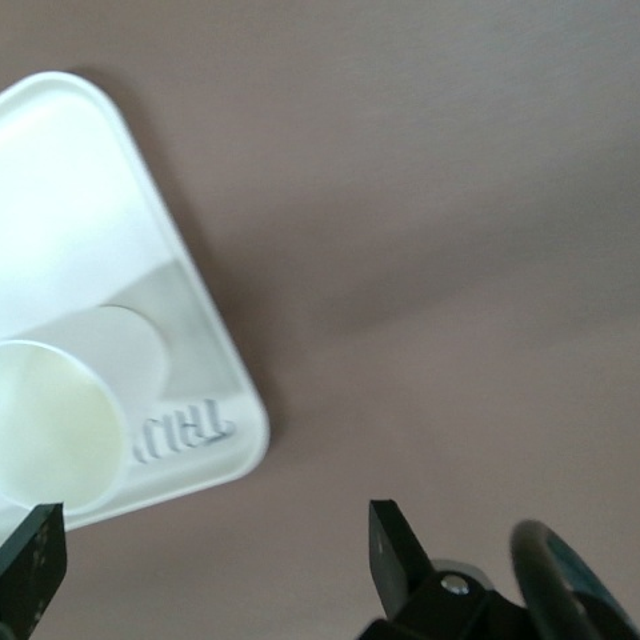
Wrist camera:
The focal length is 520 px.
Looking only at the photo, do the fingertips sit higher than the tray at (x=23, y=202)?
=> No.
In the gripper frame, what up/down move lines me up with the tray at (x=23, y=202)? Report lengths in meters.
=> The gripper should go 0.108 m up.
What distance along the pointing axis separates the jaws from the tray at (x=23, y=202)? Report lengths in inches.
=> Roughly 4.2 in ahead of the tips.
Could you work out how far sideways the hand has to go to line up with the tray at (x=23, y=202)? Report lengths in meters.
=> About 0.102 m to the left, I think.
